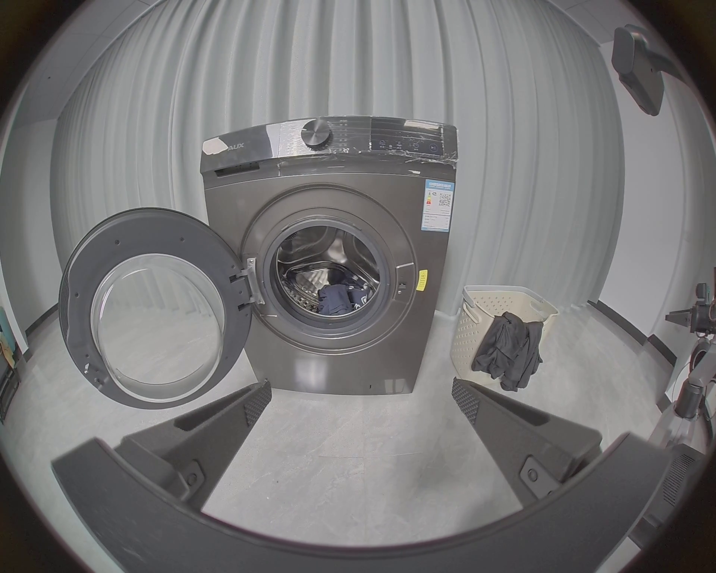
Between the dark grey garment at (510, 349) and the grey washing machine at (335, 201), the more distant from the lens is the dark grey garment.
The camera is separated from the cream laundry basket at (497, 297) by 76.0 centimetres.
Between pixel (395, 211) and pixel (332, 424), the more distant from the lens is pixel (332, 424).
